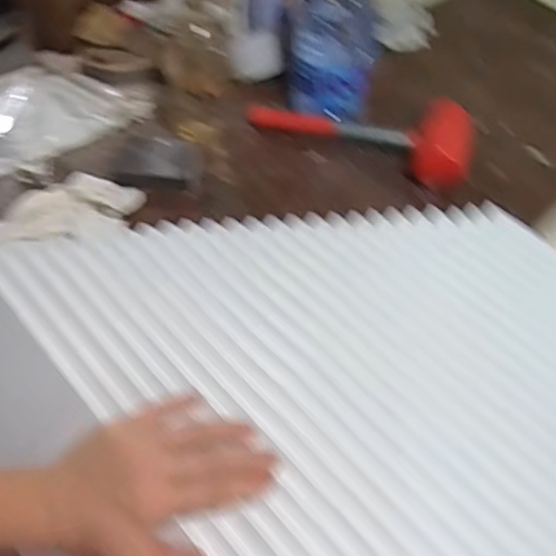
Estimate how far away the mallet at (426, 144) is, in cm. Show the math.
Endpoints: (251, 123), (469, 115)
Actual span ≈ 29.6 cm
Span in pixels = √((469 − 251)² + (123 − 115)²) = 218 px
Focal length ≈ 590 px
Depth = focal length × actual span ÷ span in pixels = 590 × 29.6 ÷ 218 = 80.1 cm
